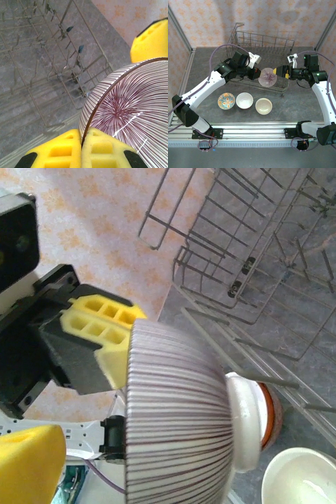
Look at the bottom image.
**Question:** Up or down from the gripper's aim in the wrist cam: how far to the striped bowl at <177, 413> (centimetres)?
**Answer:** up: 0.7 cm

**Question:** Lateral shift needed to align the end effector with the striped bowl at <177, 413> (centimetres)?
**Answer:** left: 0.8 cm

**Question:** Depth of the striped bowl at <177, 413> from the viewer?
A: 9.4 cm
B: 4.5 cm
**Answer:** A

